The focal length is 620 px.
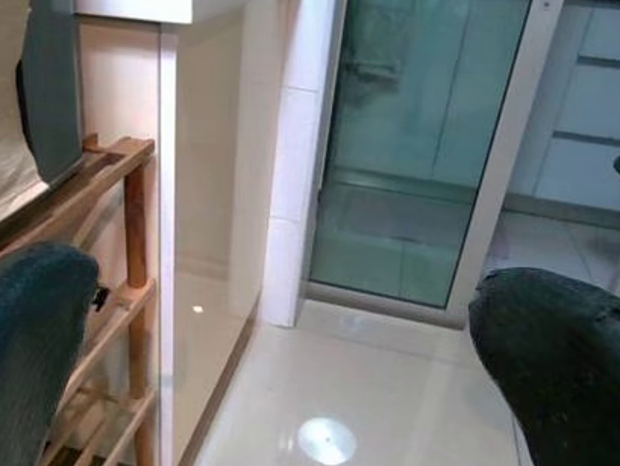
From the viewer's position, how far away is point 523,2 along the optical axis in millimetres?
1175

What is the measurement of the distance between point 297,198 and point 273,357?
1.084 ft

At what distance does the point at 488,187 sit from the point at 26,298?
130.2cm

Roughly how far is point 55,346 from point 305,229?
1.17 meters

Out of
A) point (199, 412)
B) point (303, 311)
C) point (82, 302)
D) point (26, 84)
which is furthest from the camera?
point (303, 311)

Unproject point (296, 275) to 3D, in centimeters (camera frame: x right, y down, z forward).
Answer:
(-3.1, 8.8, 129.1)

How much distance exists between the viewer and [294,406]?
3.784 ft

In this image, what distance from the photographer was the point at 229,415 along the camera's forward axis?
111.7 cm

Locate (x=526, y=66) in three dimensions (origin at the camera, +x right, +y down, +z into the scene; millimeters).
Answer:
(406, -316, 1206)

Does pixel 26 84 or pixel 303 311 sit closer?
pixel 26 84

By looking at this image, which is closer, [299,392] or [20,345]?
[20,345]

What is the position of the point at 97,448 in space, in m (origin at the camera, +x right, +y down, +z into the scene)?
(-0.269, 0.274, 0.757)

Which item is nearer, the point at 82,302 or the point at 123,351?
the point at 82,302

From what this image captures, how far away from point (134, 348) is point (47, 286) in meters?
0.72

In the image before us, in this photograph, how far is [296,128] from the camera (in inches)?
45.35

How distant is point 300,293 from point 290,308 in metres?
0.05

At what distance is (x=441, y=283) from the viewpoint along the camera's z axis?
142.8 centimetres

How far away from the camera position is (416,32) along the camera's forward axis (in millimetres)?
1225

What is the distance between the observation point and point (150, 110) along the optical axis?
0.64 meters

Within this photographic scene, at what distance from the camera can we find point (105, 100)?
2.087ft

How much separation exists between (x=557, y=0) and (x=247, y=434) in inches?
37.51

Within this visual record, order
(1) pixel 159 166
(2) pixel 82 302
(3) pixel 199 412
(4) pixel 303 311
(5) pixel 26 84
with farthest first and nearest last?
(4) pixel 303 311
(3) pixel 199 412
(1) pixel 159 166
(5) pixel 26 84
(2) pixel 82 302

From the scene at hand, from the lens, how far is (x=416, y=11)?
120.7 cm
